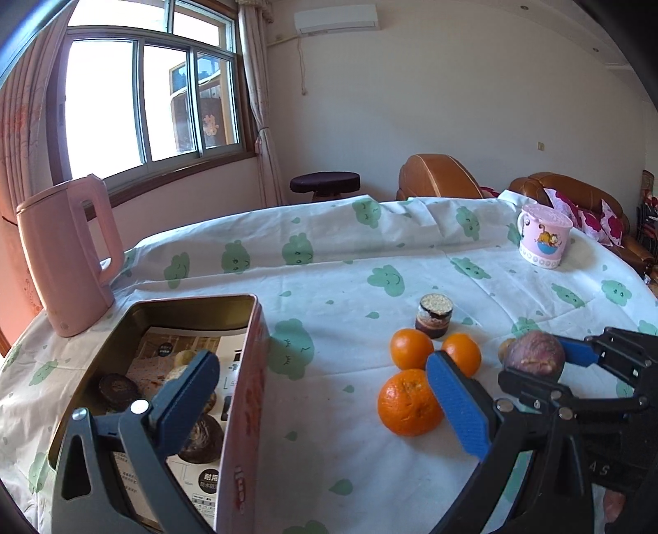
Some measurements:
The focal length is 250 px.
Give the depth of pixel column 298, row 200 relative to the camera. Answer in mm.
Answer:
2309 mm
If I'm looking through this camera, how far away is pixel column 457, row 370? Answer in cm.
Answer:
8.5 cm
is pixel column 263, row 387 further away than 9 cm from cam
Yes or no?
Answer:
yes
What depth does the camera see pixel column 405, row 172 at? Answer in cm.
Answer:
168.0 cm
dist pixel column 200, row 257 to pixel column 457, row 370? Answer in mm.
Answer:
358 mm
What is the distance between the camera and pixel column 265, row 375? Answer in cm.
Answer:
18.8 cm
